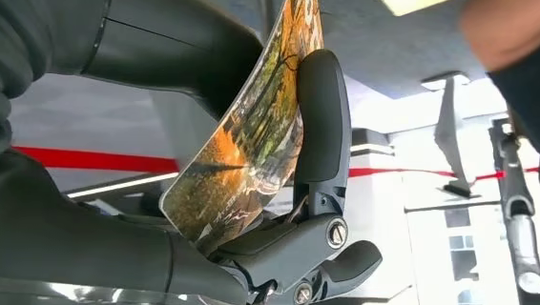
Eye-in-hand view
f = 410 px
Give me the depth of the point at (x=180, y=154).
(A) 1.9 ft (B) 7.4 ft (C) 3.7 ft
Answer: C
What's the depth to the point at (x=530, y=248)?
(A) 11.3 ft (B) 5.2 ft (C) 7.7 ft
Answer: B
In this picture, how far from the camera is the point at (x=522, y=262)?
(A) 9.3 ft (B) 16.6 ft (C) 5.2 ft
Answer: C
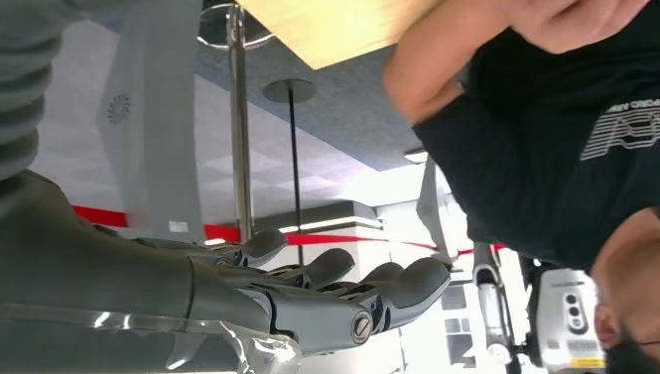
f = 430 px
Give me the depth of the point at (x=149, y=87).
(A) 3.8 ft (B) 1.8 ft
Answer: A
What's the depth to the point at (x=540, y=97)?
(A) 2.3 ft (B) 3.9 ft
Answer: A
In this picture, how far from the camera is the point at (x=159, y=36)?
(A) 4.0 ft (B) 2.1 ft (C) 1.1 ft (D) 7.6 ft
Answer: A
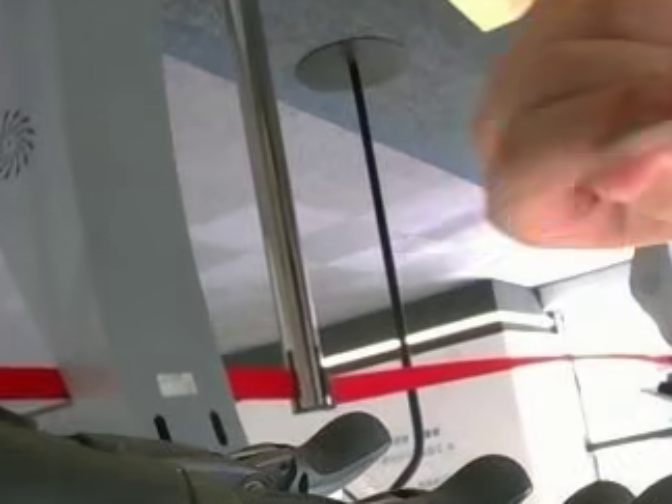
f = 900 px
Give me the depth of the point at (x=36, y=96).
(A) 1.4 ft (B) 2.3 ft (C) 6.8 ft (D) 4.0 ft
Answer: D
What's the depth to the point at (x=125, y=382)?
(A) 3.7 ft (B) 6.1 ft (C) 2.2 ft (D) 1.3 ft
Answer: A
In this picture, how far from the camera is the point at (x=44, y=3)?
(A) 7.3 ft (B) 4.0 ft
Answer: B
